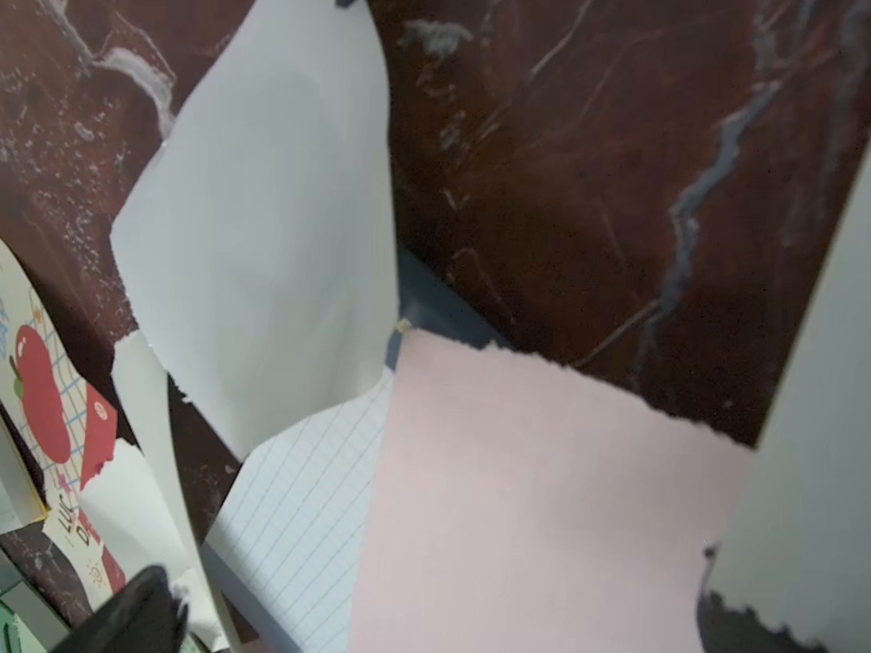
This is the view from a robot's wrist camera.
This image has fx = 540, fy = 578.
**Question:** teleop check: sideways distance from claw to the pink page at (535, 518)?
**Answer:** Right: 2 cm

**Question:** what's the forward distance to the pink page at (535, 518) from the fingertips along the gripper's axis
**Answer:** 2 cm

